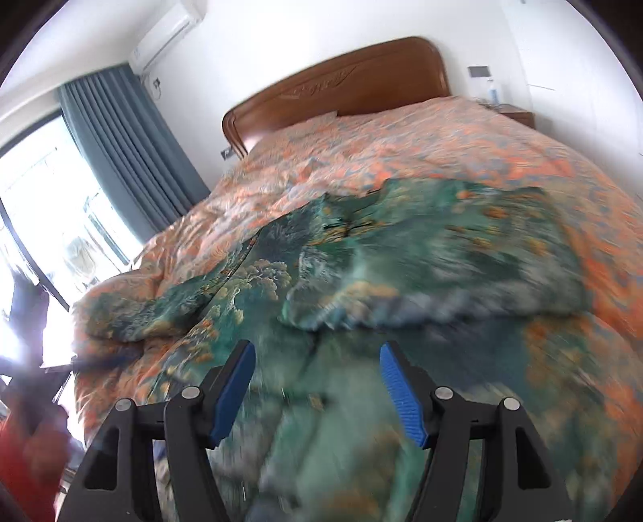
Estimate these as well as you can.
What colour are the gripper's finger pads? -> Bright blue
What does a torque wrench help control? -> How tightly a bolt is fastened
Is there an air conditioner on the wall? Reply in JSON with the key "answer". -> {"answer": "yes"}
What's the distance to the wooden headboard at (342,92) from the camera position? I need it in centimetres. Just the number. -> 140.0
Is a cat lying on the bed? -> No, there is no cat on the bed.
